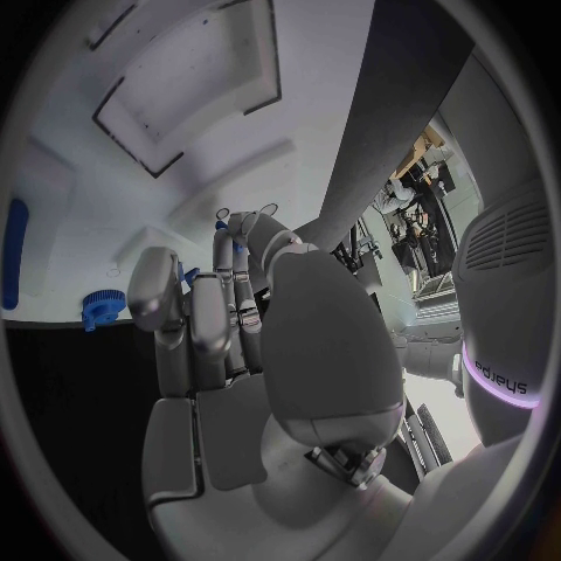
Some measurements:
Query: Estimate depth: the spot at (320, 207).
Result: 8.9in
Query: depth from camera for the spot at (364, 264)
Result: 56.6in
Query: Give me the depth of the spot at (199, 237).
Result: 5.6in
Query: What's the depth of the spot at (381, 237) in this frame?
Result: 101.5in
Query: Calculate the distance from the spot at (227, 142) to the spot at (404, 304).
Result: 146.2in
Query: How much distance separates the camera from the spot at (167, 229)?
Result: 4.4in
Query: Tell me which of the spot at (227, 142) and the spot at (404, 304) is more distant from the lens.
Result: the spot at (404, 304)
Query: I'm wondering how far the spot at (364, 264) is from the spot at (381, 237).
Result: 66.5in
